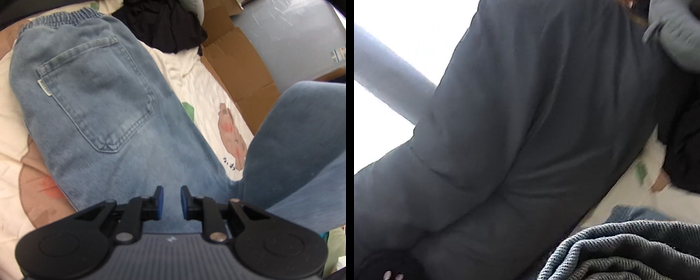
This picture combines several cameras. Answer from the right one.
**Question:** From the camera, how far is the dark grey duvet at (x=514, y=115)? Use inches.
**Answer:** 27.4

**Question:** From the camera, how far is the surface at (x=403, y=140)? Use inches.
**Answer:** 31.3

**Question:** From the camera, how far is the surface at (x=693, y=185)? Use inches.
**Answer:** 22.1

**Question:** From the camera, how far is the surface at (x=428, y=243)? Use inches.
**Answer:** 29.3

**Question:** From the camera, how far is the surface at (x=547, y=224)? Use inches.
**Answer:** 28.6

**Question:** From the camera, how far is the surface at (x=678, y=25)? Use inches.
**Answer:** 22.6

